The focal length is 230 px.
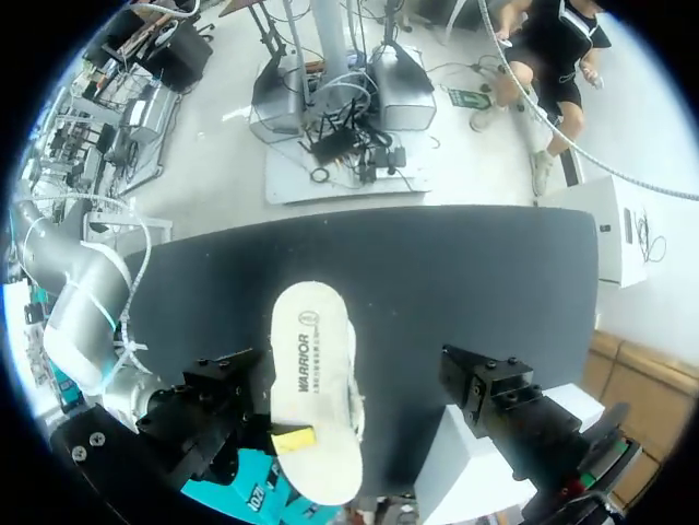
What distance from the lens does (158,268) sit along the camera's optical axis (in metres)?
0.366

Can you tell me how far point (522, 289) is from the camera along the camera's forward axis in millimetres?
325

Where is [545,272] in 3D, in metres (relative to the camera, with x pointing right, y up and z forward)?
(0.349, -0.006, 0.319)

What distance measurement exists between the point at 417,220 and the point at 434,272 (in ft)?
0.269

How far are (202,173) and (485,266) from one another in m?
1.487

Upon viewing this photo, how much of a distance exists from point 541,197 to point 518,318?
1.160m

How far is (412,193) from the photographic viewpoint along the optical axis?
1.013 m

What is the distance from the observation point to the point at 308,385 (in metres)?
0.176

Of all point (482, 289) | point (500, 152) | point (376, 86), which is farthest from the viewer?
point (500, 152)

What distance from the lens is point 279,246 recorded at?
1.128ft

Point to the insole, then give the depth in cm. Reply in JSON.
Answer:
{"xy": [310, 384], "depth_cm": 17.6}

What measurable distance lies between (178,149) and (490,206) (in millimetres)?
1808

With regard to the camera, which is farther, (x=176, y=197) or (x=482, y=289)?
(x=176, y=197)

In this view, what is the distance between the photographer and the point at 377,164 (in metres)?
0.921

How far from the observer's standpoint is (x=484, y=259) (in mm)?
326

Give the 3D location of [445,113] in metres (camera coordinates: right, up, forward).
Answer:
(0.494, 0.869, 0.997)

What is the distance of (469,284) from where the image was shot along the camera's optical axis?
0.331 metres

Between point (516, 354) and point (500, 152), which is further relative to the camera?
point (500, 152)
